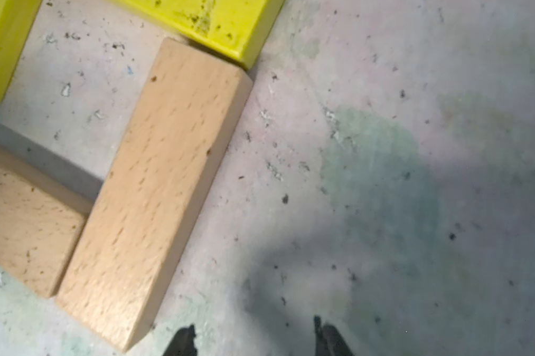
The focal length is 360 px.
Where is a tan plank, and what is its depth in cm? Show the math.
Pixel: (184, 119)
Edges: (95, 330), (211, 55)
Apparent span = √((211 − 95)² + (330 − 55)²) = 298 px
True span ≈ 8.9 cm
Distance = focal length × true span / apparent span = 360 × 8.9 / 298 = 10.8 cm
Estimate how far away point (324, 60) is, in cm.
11.6
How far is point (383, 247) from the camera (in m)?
0.107
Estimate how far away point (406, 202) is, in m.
0.106
